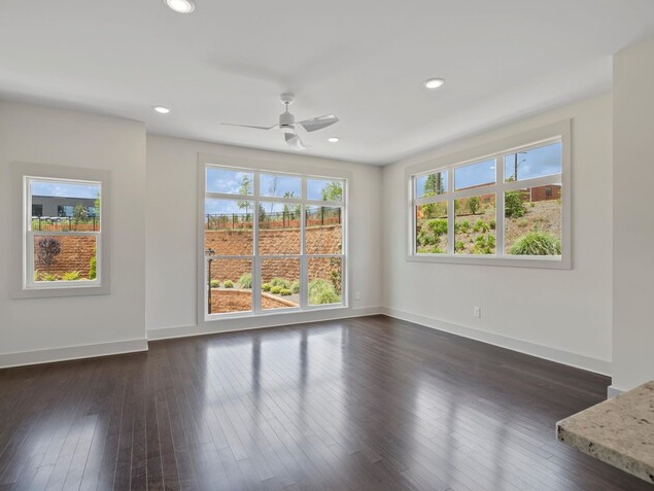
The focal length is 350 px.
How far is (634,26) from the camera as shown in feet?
7.94

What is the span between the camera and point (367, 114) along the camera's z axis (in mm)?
4031

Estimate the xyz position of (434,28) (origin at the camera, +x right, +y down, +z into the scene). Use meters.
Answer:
(0.75, -1.52, 2.44)

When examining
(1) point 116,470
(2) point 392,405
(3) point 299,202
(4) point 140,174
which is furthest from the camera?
(3) point 299,202

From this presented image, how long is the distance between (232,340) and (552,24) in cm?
465

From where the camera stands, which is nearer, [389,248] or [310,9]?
[310,9]

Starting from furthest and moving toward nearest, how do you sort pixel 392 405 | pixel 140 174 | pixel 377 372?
pixel 140 174, pixel 377 372, pixel 392 405

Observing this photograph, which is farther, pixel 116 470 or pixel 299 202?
pixel 299 202

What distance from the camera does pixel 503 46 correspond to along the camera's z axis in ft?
8.71

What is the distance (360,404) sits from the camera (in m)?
2.86

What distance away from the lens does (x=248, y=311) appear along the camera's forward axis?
5.52 m

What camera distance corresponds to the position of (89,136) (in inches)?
159

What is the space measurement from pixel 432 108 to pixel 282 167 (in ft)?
8.74

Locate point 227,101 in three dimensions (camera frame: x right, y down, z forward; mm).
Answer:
(-1047, -1512, 3654)

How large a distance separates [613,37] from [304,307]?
4.96 metres

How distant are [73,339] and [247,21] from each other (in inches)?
151

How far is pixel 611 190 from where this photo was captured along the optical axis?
11.3 ft

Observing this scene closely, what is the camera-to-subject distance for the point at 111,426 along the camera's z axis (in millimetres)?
2508

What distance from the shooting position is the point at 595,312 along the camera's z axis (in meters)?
3.57

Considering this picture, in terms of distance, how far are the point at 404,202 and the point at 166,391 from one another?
4595 millimetres

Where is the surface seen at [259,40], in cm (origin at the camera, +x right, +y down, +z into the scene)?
(-51, -152, 259)

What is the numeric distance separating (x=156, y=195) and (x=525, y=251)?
487 centimetres

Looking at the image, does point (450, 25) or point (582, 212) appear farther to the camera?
point (582, 212)
